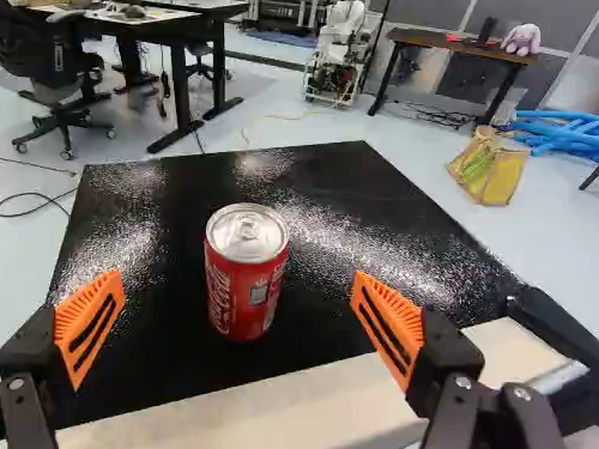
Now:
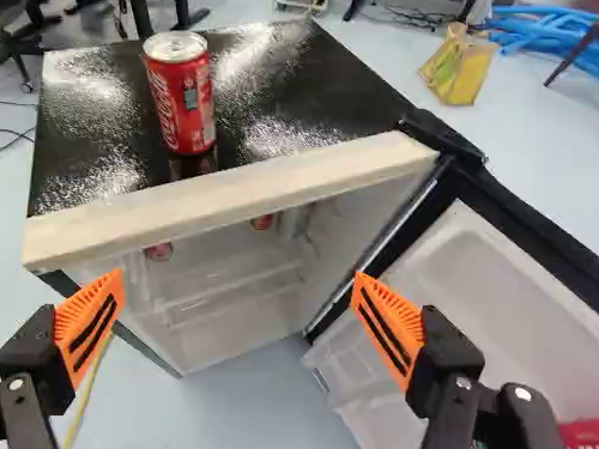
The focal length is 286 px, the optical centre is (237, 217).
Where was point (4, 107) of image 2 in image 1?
[41, 171]
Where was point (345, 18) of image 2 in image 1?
[370, 113]
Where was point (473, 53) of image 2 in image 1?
[505, 156]
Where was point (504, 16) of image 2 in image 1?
[529, 119]
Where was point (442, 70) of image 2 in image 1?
[472, 169]
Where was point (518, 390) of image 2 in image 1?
on the gripper
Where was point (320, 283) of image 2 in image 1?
hidden
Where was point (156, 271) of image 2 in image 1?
hidden
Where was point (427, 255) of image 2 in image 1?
out of view
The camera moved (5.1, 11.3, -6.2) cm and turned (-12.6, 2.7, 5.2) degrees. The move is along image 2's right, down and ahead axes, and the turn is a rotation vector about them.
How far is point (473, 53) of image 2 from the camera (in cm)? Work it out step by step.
Same point in image 1: (505, 156)
Lens distortion: too large to triangulate
Depth ≈ 159.4 cm
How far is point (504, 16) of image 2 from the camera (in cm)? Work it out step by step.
Same point in image 1: (529, 119)
Lens distortion: too large to triangulate
Depth ≈ 235.9 cm
